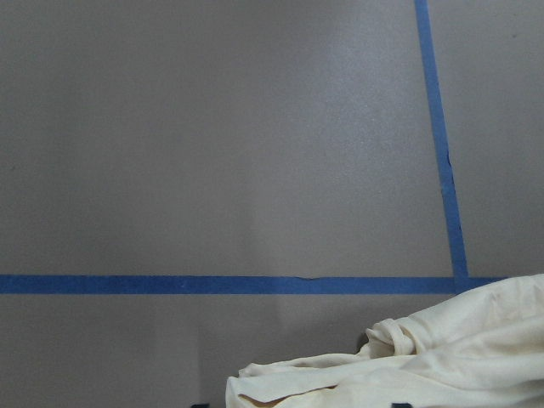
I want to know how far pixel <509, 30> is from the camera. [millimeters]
302 mm
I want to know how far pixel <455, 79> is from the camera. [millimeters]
284 mm
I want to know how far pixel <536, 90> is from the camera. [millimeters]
290 mm
